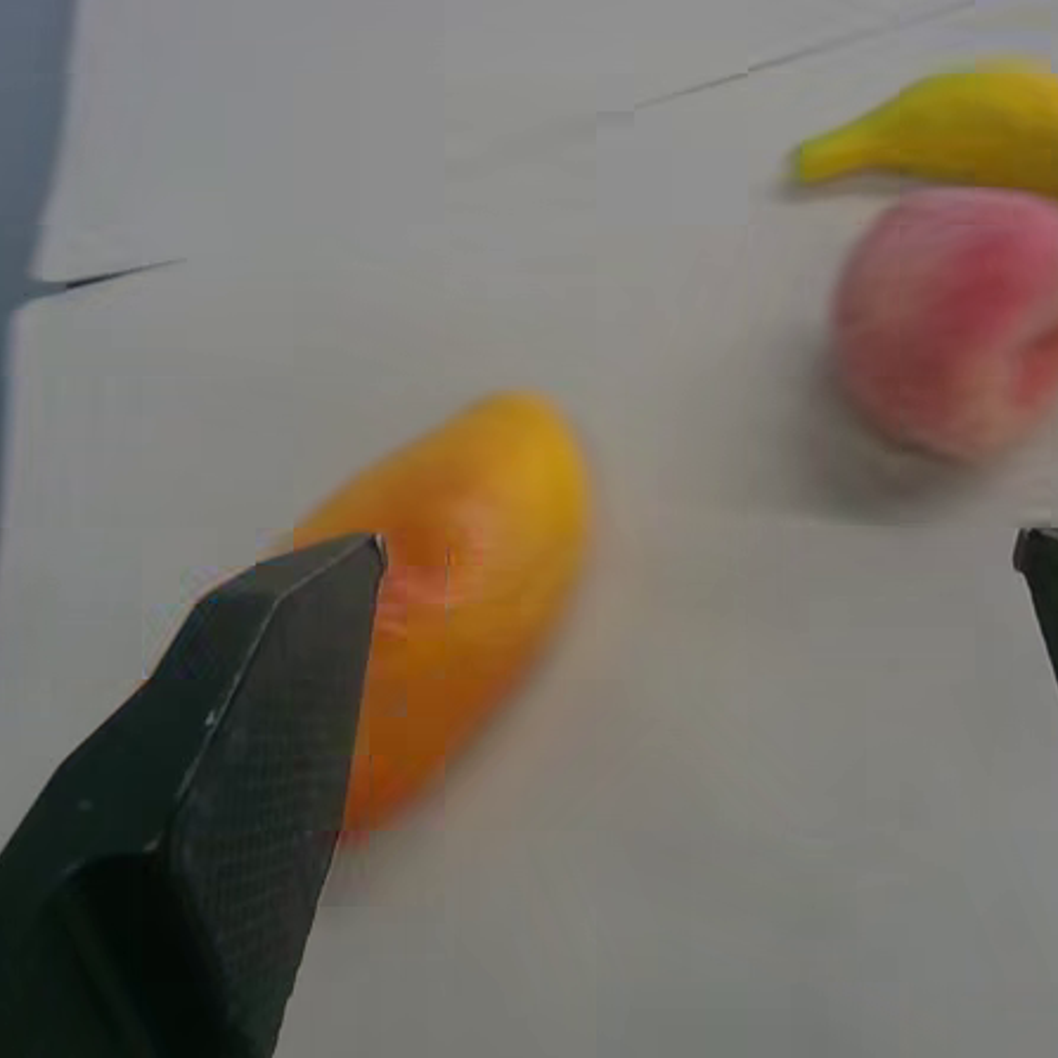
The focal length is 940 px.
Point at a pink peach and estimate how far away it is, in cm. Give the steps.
Location: (966, 301)
Opposite edges: (924, 447), (1005, 192)
Apparent span = √((1005 - 924)² + (447 - 192)²) = 268 px
True span ≈ 5.7 cm
Depth = focal length · true span / apparent span = 940 · 5.7 / 268 = 20.0 cm
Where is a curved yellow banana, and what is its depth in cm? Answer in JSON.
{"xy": [1014, 124], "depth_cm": 25.2}
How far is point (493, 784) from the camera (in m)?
0.187
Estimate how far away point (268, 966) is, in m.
0.067
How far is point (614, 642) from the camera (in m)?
0.198
